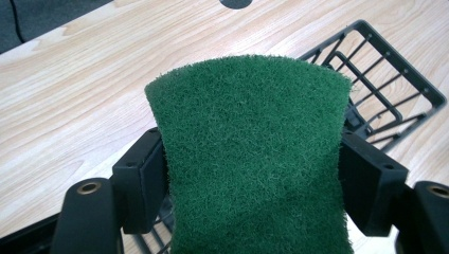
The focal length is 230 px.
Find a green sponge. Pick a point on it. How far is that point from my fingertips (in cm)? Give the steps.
Where the fingertips would meet: at (244, 142), depth ≈ 11.4 cm
Green sponge: at (248, 109), depth ≈ 7.3 cm
Ahead = object depth − fingertip depth = 7.3 − 11.4 = -4.1 cm
Right of the fingertips ≈ -0.2 cm
Down from the fingertips ≈ -1.3 cm
Straight-line distance = √(ahead² + right² + down²) = √((-4.1)² + (-0.2)² + (-1.3)²) = 4.3 cm
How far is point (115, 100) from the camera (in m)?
0.267
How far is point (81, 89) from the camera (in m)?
0.269
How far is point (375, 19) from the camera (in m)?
0.317
